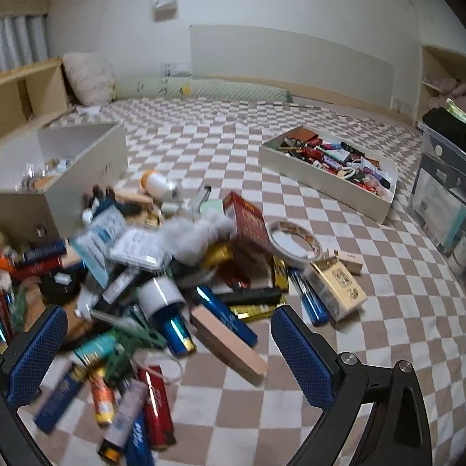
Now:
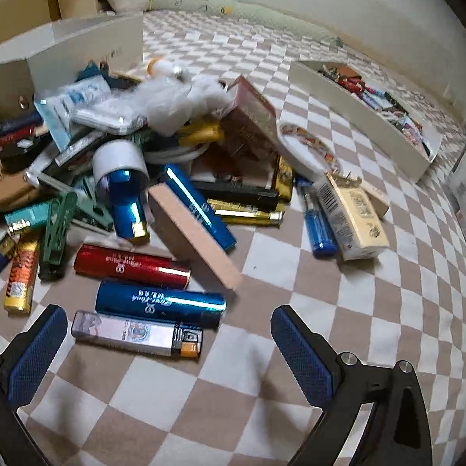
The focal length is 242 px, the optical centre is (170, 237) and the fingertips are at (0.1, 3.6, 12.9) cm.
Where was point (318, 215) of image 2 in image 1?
[311, 294]
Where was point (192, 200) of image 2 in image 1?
[222, 313]
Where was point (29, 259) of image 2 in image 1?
[103, 380]
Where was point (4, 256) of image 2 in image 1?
[78, 382]
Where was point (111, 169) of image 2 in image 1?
[160, 304]
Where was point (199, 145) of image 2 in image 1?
[213, 264]
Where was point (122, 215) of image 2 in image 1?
[174, 336]
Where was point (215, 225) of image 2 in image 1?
[241, 328]
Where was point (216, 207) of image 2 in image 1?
[237, 312]
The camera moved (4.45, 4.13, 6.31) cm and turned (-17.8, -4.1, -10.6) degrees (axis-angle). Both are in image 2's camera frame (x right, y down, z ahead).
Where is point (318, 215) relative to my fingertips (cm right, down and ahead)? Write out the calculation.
Same point in image 1: (311, 294)
Lens distortion: too large to triangulate
Depth by eye ≈ 17.6 cm
Right of the camera ≈ 12.5 cm
Down from the camera ≈ -1.9 cm
Offset = (right, down, depth) - fingertips = (12.5, -1.9, 17.6) - (0.1, 3.6, 12.9) = (12.4, -5.5, 4.7) cm
Between the fingers? no
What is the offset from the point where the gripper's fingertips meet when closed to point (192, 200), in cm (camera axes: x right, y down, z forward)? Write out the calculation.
Same point in image 1: (222, 313)
Lens distortion: too large to triangulate
Depth by eye ≈ 17.8 cm
Right of the camera = (x - centre x) × depth / focal length = (192 - 170) × 17.8 / 242 = 1.6 cm
Down from the camera = (y - centre y) × depth / focal length = (200 - 237) × 17.8 / 242 = -2.7 cm
Offset = (right, down, depth) - fingertips = (1.6, -2.7, 17.8) - (0.1, 3.6, 12.9) = (1.5, -6.3, 4.9) cm
Between the fingers? no
